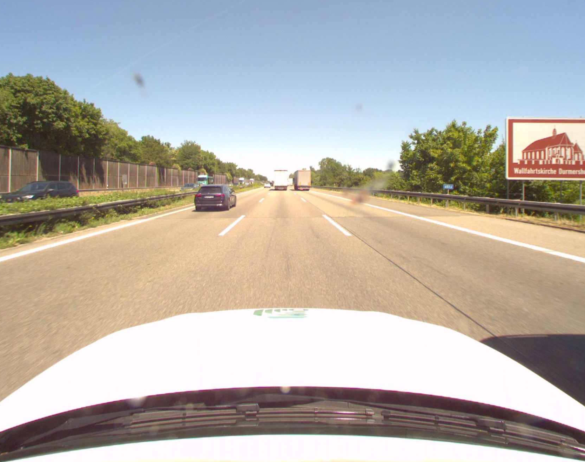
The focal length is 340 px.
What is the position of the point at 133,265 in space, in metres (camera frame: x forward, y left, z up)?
(6.42, 3.00, -0.62)

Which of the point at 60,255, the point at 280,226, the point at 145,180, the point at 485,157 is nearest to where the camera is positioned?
the point at 60,255

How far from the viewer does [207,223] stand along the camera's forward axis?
12865 millimetres

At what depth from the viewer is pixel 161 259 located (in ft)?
22.4

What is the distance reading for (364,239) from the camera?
921cm

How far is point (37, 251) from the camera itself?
7.75 m

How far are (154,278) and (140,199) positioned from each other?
1356 centimetres

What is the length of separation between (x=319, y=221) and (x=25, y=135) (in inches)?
1607

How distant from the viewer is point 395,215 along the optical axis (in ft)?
50.2

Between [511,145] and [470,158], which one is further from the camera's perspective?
[470,158]

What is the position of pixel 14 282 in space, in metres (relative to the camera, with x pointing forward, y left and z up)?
(5.39, 4.43, -0.80)

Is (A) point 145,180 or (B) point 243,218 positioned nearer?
(B) point 243,218

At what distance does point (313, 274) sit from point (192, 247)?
11.6 feet

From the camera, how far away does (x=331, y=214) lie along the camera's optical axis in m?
15.7

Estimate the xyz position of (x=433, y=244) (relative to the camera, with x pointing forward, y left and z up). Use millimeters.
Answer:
(8425, -3336, -286)

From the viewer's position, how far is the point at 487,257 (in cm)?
715

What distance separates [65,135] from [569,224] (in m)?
52.2

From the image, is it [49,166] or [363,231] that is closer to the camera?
[363,231]

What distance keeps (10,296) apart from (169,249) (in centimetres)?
333

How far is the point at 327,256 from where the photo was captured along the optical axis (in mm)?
7200

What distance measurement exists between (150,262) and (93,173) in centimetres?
5158

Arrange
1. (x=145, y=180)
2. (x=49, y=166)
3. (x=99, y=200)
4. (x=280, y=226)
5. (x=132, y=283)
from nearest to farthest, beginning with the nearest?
(x=132, y=283)
(x=280, y=226)
(x=99, y=200)
(x=49, y=166)
(x=145, y=180)

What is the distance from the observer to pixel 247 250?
7782 millimetres
